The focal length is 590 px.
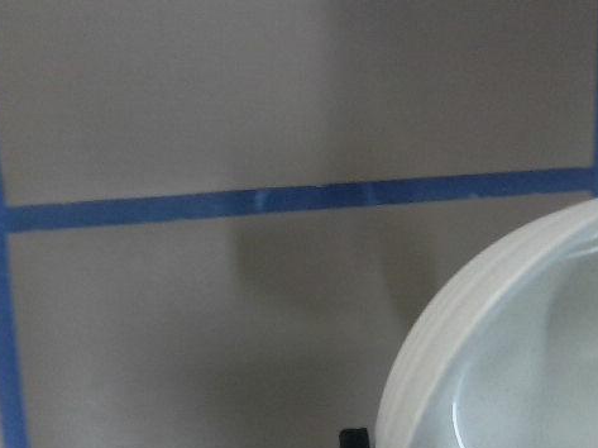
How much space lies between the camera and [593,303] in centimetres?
19.0

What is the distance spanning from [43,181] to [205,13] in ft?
0.28

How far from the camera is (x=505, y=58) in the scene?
0.23 metres

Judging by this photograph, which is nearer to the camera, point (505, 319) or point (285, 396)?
point (505, 319)

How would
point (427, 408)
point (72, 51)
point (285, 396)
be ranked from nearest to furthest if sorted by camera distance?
point (427, 408) → point (72, 51) → point (285, 396)

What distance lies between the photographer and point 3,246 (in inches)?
8.80

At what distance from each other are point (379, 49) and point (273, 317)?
0.11 m

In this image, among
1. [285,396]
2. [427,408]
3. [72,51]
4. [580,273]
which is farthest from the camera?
[285,396]

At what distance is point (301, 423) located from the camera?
0.24m

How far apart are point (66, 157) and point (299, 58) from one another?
0.304 ft

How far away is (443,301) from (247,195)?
0.333 ft

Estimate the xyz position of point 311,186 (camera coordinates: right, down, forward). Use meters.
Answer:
(0.005, -0.014, 0.228)

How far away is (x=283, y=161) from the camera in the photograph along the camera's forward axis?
226 millimetres

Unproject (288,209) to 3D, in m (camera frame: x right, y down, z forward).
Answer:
(-0.004, -0.006, 0.229)

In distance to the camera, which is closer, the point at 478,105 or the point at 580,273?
the point at 580,273

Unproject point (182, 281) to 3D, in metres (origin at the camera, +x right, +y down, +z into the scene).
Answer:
(-0.045, 0.022, 0.229)

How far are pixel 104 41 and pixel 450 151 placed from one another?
134 mm

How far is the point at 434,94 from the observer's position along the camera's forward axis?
0.742 ft

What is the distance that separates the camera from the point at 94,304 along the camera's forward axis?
22.8cm

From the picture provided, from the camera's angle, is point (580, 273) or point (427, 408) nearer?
point (427, 408)

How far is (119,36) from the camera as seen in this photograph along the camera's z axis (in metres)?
0.22

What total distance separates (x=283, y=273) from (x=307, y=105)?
0.214ft

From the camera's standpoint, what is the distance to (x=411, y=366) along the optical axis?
14.1 centimetres
